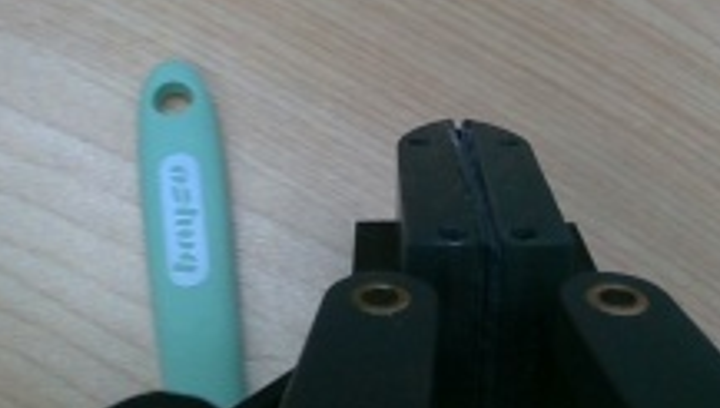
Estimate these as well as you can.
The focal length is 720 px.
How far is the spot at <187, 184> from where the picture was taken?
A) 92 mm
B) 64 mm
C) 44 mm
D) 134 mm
D)
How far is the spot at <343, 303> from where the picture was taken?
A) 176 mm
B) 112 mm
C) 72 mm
C)
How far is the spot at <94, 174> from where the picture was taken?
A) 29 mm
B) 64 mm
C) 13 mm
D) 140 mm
D)
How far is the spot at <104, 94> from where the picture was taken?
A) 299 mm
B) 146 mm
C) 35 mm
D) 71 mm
B)
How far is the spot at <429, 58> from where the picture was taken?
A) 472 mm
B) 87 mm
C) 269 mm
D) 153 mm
D)
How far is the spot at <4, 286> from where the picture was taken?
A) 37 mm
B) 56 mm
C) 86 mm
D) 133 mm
D)
